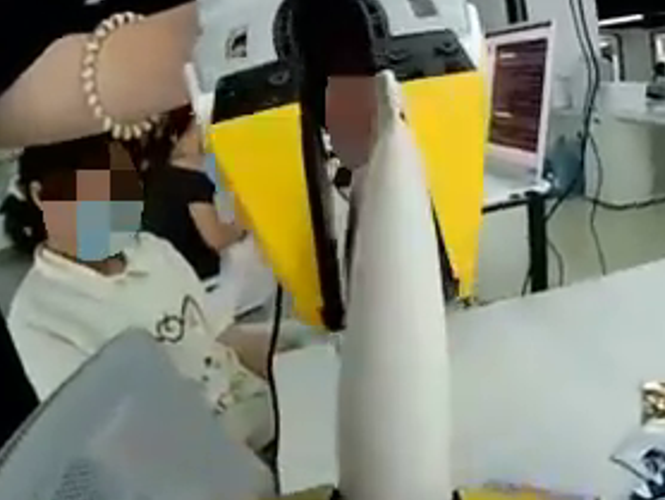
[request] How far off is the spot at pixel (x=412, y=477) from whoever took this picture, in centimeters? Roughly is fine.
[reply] 9 centimeters
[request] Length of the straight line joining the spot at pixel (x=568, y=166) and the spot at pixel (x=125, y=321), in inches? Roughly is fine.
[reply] 152 inches
